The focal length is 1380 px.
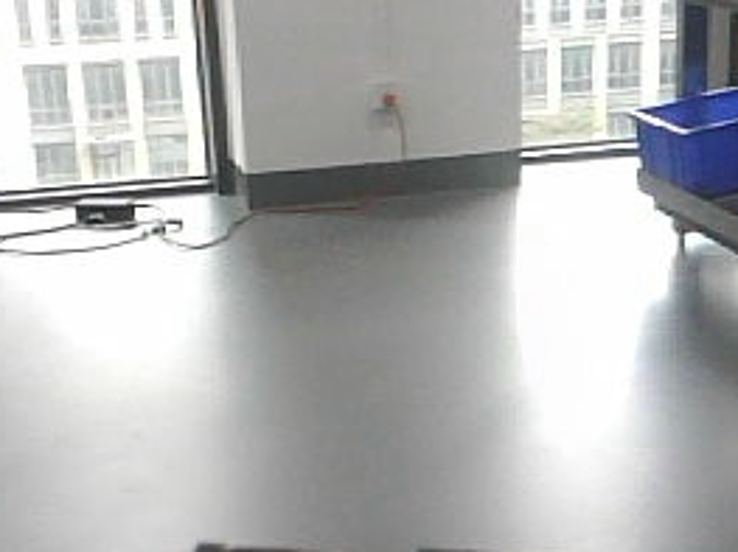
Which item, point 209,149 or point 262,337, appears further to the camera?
point 209,149

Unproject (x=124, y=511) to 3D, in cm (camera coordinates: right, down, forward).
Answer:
(-39.3, 38.1, 221.6)

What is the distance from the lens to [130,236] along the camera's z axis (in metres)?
3.97

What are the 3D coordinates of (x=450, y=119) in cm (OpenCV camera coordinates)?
(25.7, -49.3, 441.6)

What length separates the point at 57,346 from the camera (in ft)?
10.02

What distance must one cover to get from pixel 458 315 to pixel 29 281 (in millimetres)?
1153

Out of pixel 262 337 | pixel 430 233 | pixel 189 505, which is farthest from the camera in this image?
pixel 430 233

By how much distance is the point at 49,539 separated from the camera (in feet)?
7.00

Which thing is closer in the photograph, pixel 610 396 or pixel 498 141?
pixel 610 396

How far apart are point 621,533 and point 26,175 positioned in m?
2.83

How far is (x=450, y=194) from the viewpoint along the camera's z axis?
14.144 feet

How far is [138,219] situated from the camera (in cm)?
414.8

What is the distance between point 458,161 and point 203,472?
7.474ft

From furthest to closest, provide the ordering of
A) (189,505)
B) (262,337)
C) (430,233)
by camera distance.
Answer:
(430,233) → (262,337) → (189,505)

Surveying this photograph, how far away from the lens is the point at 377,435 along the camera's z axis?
248.1 cm

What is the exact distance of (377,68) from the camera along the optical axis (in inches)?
169.52

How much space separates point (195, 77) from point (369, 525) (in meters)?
2.60

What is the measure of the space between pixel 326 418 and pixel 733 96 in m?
1.62

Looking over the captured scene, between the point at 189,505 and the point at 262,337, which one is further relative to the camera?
the point at 262,337

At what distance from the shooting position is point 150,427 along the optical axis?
8.425ft

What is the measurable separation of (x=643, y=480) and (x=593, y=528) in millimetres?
201

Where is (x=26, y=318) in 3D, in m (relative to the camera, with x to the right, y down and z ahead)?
(-0.806, 0.100, 3.254)

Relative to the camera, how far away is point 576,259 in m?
3.54
